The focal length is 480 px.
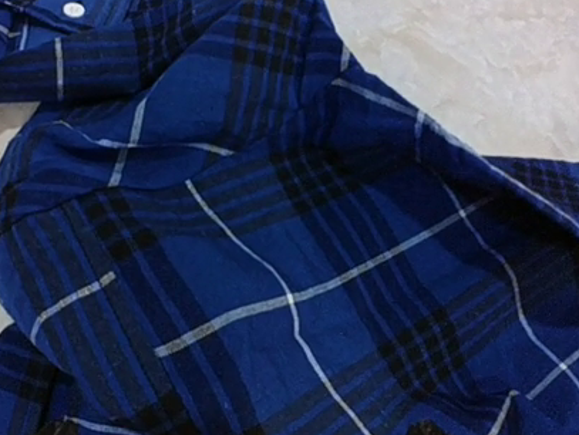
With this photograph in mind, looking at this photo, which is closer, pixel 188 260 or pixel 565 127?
pixel 188 260

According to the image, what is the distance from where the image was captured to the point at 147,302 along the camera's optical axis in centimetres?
15.5

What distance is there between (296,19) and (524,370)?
20.5 centimetres

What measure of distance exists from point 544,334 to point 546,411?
1.70 inches

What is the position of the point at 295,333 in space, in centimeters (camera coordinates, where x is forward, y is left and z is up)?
(18.5, -0.3, -4.5)

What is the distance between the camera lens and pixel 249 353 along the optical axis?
0.516 ft

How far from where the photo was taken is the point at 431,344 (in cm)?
21.8

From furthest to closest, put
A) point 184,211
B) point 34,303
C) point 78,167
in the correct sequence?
point 184,211
point 78,167
point 34,303

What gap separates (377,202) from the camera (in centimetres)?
24.1

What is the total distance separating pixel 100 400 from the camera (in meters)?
0.138

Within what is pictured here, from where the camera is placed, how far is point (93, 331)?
0.145 m

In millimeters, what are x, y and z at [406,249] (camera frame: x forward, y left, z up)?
(233, -57, -16)

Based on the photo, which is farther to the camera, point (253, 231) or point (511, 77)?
point (511, 77)

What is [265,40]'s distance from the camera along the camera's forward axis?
200mm

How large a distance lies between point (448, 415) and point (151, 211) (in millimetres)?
155

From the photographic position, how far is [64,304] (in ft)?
0.485

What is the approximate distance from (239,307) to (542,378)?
16.5 cm

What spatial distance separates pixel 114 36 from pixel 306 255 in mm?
146

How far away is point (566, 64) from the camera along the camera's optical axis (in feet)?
1.053

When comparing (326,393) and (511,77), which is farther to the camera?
(511,77)

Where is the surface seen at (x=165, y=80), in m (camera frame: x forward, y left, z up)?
(0.192, 0.051, 0.058)

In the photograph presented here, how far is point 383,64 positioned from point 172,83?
14.5 cm

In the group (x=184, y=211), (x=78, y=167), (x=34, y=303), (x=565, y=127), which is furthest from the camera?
(x=565, y=127)
